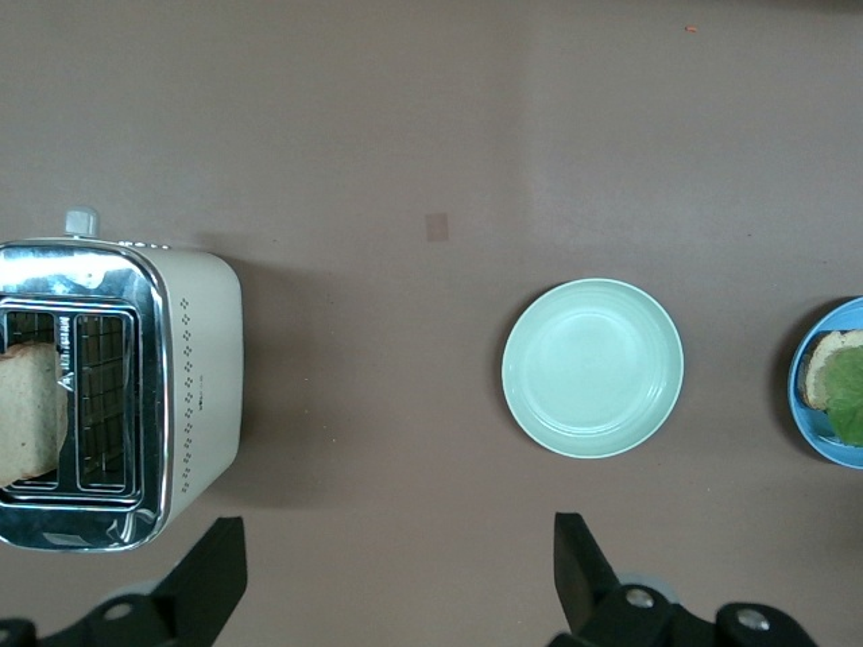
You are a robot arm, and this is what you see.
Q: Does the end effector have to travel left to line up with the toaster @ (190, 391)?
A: yes
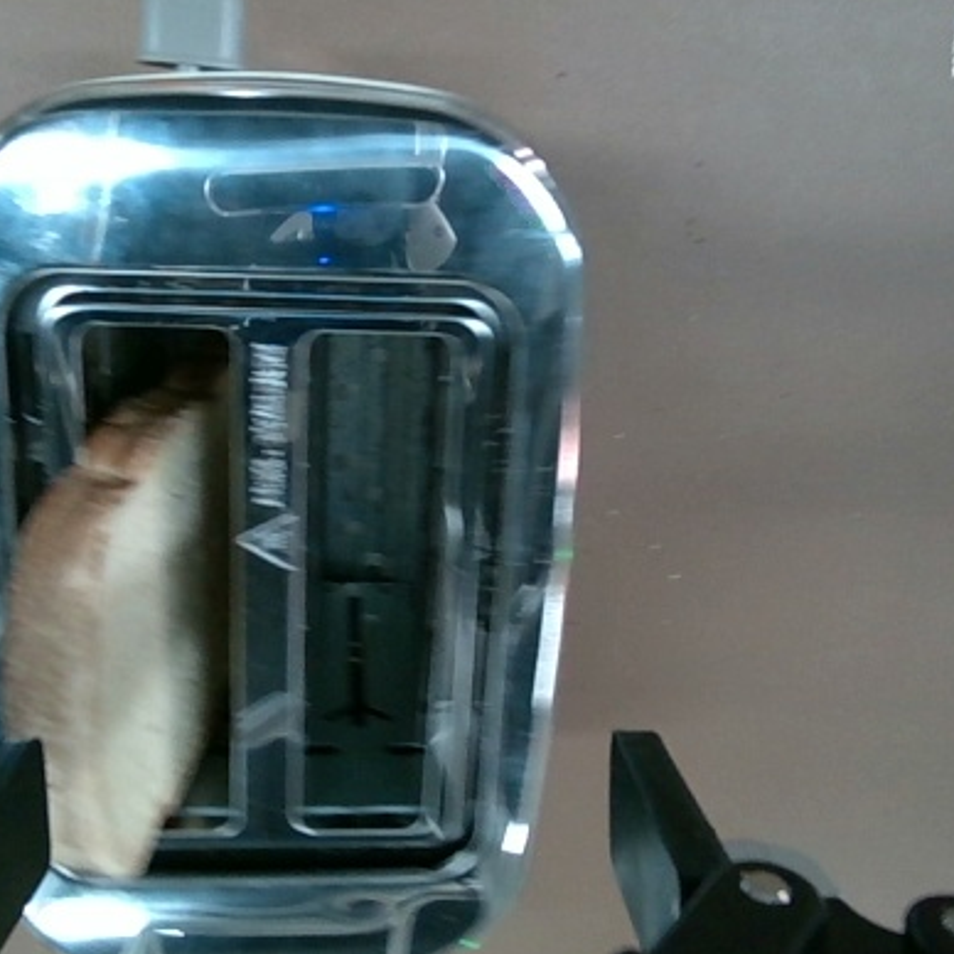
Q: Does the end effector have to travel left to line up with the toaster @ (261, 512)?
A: yes
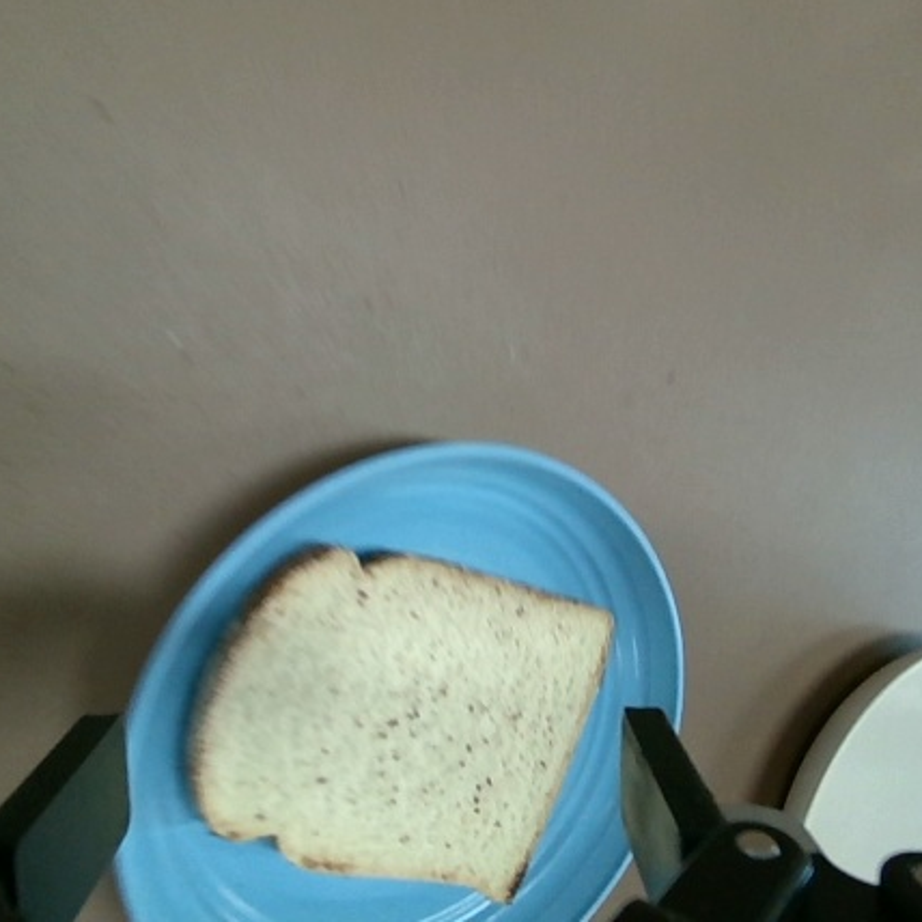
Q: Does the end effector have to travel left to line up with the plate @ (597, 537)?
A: no
